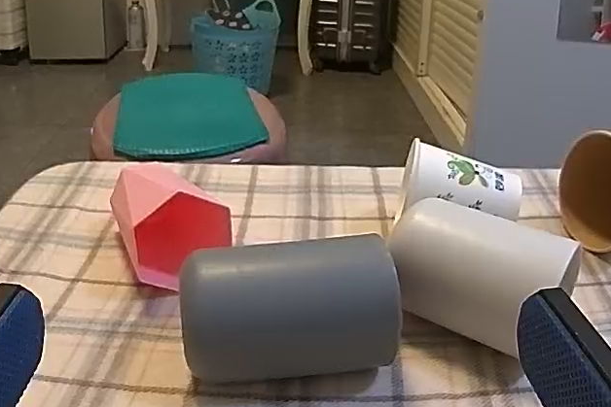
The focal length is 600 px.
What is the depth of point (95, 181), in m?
0.501
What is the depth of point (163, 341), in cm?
31.6
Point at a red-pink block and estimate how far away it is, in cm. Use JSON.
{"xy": [167, 220], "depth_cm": 34.2}
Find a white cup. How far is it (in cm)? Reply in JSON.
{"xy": [471, 267], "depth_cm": 29.4}
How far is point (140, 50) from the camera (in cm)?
288.4
